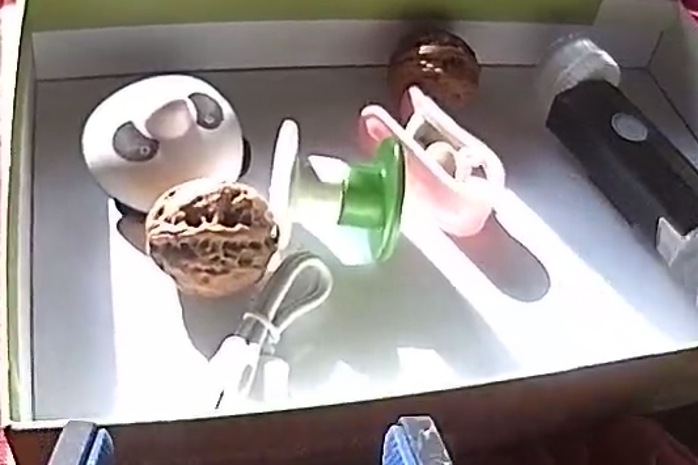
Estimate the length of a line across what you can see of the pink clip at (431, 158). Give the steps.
Real span ≈ 4.7 cm
Edge pixels: (371, 106), (492, 212)
Span in pixels = √((492 − 371)² + (212 − 106)²) = 161 px
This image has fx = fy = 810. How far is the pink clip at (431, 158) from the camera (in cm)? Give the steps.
Depth = focal length × real span / span in pixels = 810 × 4.7 / 161 = 23.6 cm
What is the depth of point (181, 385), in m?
0.19
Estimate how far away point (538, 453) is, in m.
0.18
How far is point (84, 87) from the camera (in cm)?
25.2
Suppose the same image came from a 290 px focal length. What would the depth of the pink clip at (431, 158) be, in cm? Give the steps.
Depth = focal length × real span / span in pixels = 290 × 4.7 / 161 = 8.5 cm
